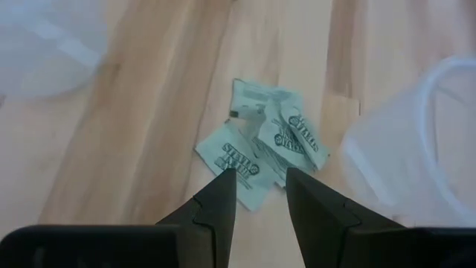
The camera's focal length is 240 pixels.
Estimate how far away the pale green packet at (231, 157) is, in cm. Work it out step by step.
Actual size ~ 6.0 cm
Endpoints: (212, 134), (265, 197)
Size in pixels = sqrt((265 - 212)**2 + (197 - 134)**2) = 82 px
Distance = focal length * actual size / size in pixels = 240 * 6.0 / 82 = 17.6 cm
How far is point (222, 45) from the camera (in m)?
0.203
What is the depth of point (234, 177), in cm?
9.7
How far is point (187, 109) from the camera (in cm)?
18.2
